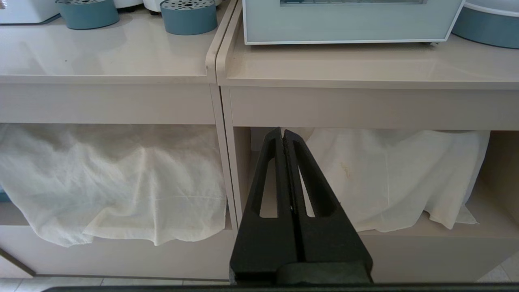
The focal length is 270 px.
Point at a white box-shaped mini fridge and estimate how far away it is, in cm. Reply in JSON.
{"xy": [282, 21], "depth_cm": 46.4}
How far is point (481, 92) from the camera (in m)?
0.428
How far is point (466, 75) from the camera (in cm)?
42.8
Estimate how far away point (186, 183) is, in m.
0.748
